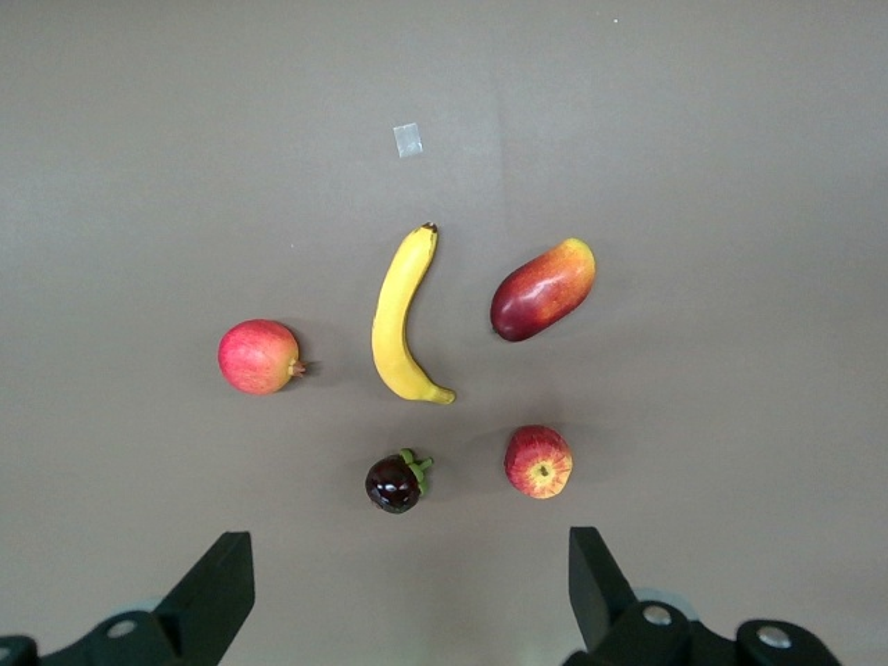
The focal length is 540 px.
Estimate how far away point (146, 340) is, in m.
0.593
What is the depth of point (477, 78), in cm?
52.5
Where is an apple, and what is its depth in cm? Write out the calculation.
Pixel: (537, 464)
Edges: (527, 494), (549, 428)
Span in the image = sqrt((549 - 527)**2 + (494 - 428)**2) = 70 px
True span ~ 7.1 cm
Distance from the camera = focal length * true span / span in the image = 540 * 7.1 / 70 = 54.8 cm
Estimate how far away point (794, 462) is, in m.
0.588
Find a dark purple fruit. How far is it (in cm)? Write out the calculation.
Pixel: (396, 479)
Edges: (384, 510), (410, 450)
Span in the image = sqrt((410 - 384)**2 + (510 - 450)**2) = 65 px
True span ~ 6.8 cm
Distance from the camera = focal length * true span / span in the image = 540 * 6.8 / 65 = 56.5 cm
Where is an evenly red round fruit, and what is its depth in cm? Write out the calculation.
Pixel: (260, 350)
Edges: (224, 374), (295, 338)
Span in the image = sqrt((295 - 224)**2 + (374 - 338)**2) = 80 px
True span ~ 7.6 cm
Distance from the camera = focal length * true span / span in the image = 540 * 7.6 / 80 = 51.3 cm
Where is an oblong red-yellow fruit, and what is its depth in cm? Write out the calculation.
Pixel: (544, 290)
Edges: (491, 324), (594, 258)
Span in the image = sqrt((594 - 491)**2 + (324 - 258)**2) = 122 px
True span ~ 11.7 cm
Distance from the camera = focal length * true span / span in the image = 540 * 11.7 / 122 = 51.8 cm
